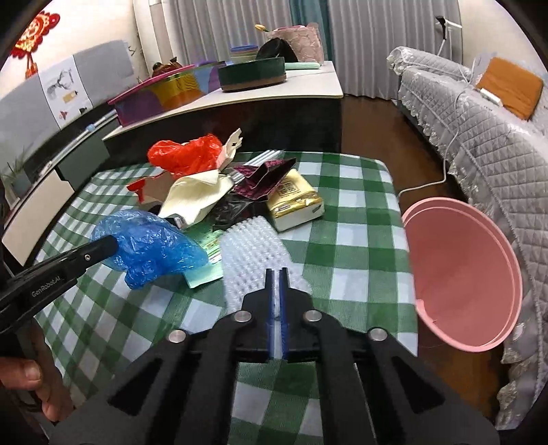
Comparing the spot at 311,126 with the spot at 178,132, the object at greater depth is the spot at 178,132.
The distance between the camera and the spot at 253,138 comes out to 33.0 centimetres.
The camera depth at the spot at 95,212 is 32.3 centimetres.
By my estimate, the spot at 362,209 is 22.5 centimetres from the camera.
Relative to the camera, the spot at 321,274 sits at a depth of 17.9 centimetres.
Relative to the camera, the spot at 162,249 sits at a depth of 15.9 centimetres.
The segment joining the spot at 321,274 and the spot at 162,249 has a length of 13.9 centimetres.
